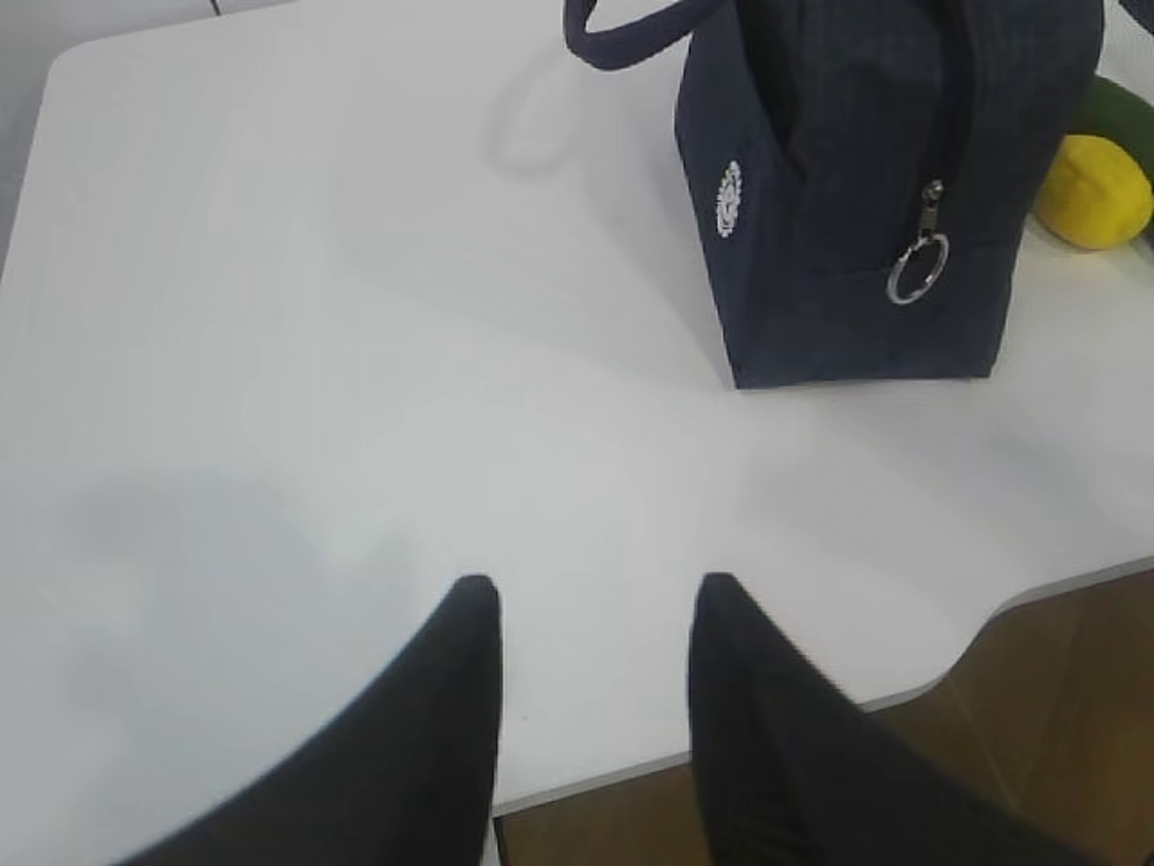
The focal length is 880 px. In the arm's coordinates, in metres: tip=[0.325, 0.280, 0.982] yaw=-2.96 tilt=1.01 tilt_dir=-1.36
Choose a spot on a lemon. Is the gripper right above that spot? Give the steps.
Lemon: pixel (1095, 199)
Going straight down, the gripper lands: below the image
Gap right in the image ≈ 0.245 m
Gap up in the image ≈ 0.307 m
Image right, in the arm's axes = (cos(yaw), sin(yaw)) = (cos(-2.96), sin(-2.96)) = (-0.984, -0.181)
Image up, in the arm's axes = (-sin(yaw), cos(yaw)) = (0.181, -0.984)
Move = gap right * image right + gap up * image up = 0.245 * (-0.984, -0.181) + 0.307 * (0.181, -0.984) = (-0.186, -0.346) m
New position = tip + move = (0.325, 0.280) + (-0.186, -0.346) = (0.139, -0.066) m
Length of the move = sqrt((-0.186)^2 + (-0.346)^2) = 0.393 m
Lined up (within 0.02 m)? 0.393 >= 0.02, so no
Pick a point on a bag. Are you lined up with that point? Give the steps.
Bag: pixel (868, 143)
Going straight down, the gripper lands: below the image
Gap right in the image ≈ 0.093 m
Gap up in the image ≈ 0.214 m
Image right, in the arm's axes = (cos(yaw), sin(yaw)) = (cos(-2.96), sin(-2.96)) = (-0.984, -0.181)
Image up, in the arm's axes = (-sin(yaw), cos(yaw)) = (0.181, -0.984)
Move = gap right * image right + gap up * image up = 0.093 * (-0.984, -0.181) + 0.214 * (0.181, -0.984) = (-0.053, -0.227) m
New position = tip + move = (0.325, 0.280) + (-0.053, -0.227) = (0.272, 0.053) m
Length of the move = sqrt((-0.053)^2 + (-0.227)^2) = 0.233 m
Lined up (within 0.02 m)? 0.233 >= 0.02, so no
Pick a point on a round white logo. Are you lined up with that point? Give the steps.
Round white logo: pixel (731, 181)
Going straight down, the gripper lands: below the image
Gap right in the image ≈ 0.060 m
Gap up in the image ≈ 0.283 m
Image right, in the arm's axes = (cos(yaw), sin(yaw)) = (cos(-2.96), sin(-2.96)) = (-0.984, -0.181)
Image up, in the arm's axes = (-sin(yaw), cos(yaw)) = (0.181, -0.984)
Move = gap right * image right + gap up * image up = 0.060 * (-0.984, -0.181) + 0.283 * (0.181, -0.984) = (-0.008, -0.289) m
New position = tip + move = (0.325, 0.280) + (-0.008, -0.289) = (0.317, -0.009) m
Length of the move = sqrt((-0.008)^2 + (-0.289)^2) = 0.289 m
Lined up (within 0.02 m)? 0.289 >= 0.02, so no
